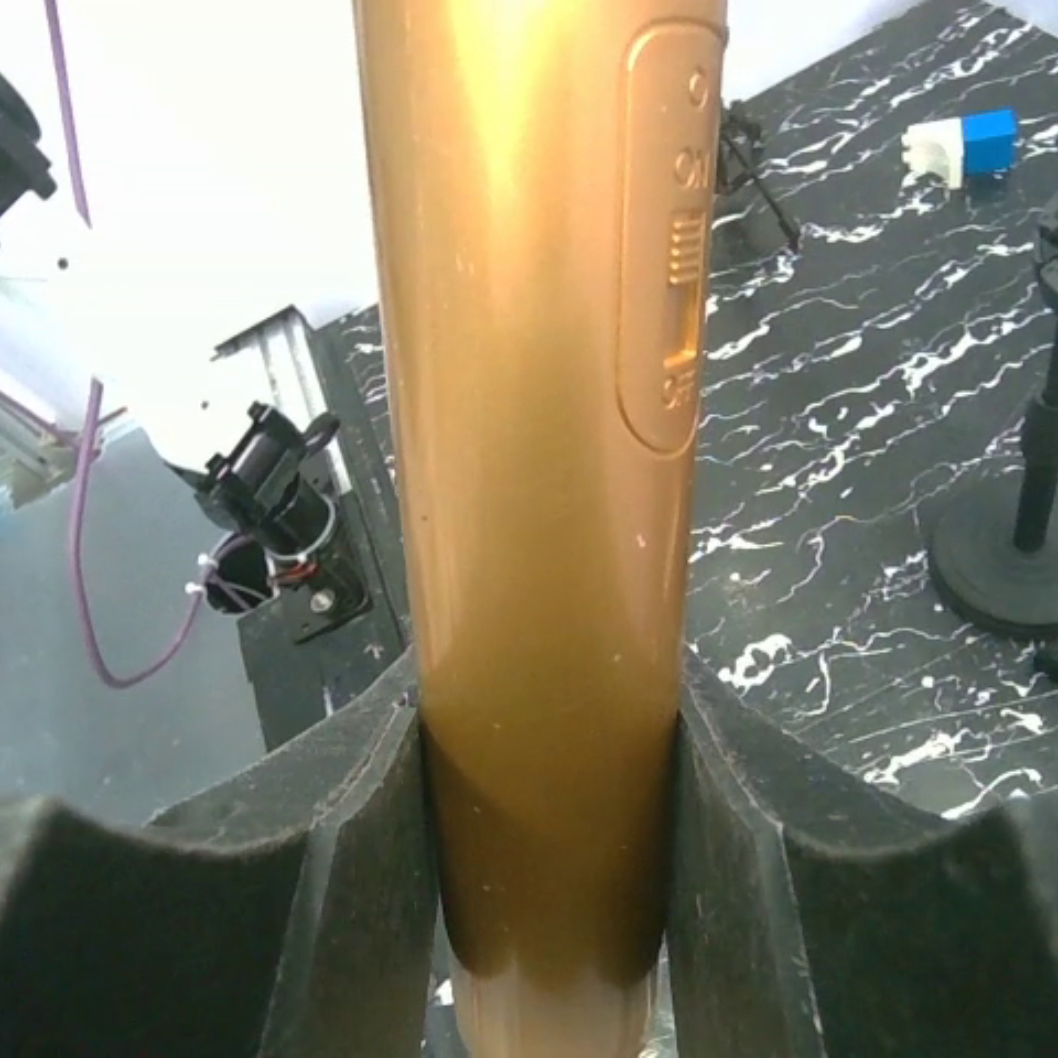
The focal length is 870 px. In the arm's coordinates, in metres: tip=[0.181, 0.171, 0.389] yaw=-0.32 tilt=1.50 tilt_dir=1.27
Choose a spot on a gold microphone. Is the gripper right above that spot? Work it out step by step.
Gold microphone: at (545, 131)
Where the gripper would land: (782, 988)
Offset right in the image ≈ 0.028 m (as if seen from straight overhead; perspective puts the point's pixel left of the landing spot)
Offset up in the image ≈ -0.002 m
Image right, in the arm's axes = (cos(yaw), sin(yaw)) = (cos(-0.32), sin(-0.32)) = (0.949, -0.315)
Image up, in the arm's axes = (-sin(yaw), cos(yaw)) = (0.315, 0.949)
Move = offset right × image right + offset up × image up = 0.028 × (0.949, -0.315) + (-0.002) × (0.315, 0.949) = (0.026, -0.011) m
Goal = tip + move = (0.181, 0.171) + (0.026, -0.011) = (0.207, 0.160) m
Length of the move = √(0.026² + (-0.011)²) = 0.028 m
Lined up (within 0.02 m)? 0.028 ≥ 0.02, so no
